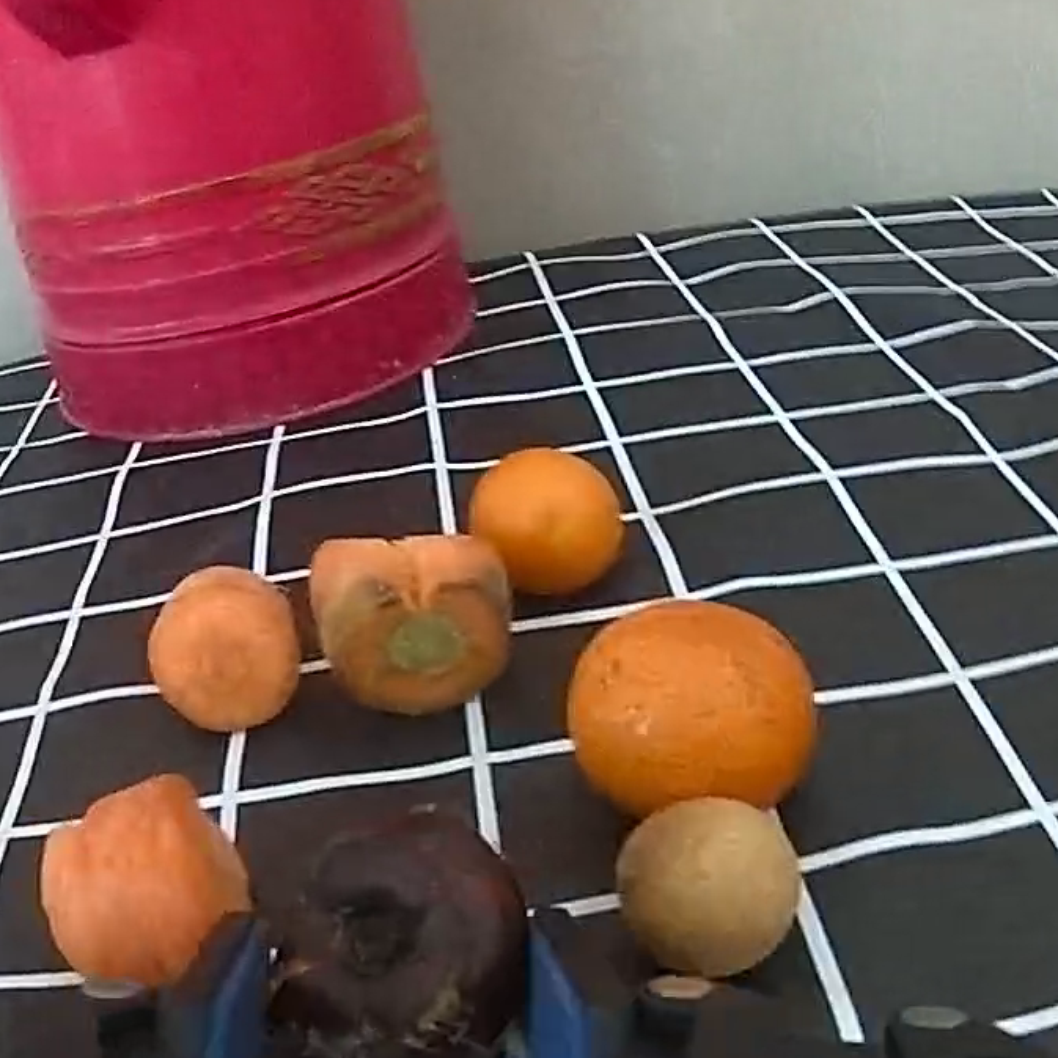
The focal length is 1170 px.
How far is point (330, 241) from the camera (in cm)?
33.0
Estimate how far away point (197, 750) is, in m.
0.227
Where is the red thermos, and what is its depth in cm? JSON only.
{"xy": [203, 19], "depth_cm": 28.4}
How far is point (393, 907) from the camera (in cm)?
13.2
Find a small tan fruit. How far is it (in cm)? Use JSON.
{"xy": [706, 885], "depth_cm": 15.3}
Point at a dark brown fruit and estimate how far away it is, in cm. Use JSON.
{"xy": [392, 951], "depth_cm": 12.9}
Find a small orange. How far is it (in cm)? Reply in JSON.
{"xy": [549, 521], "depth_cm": 23.1}
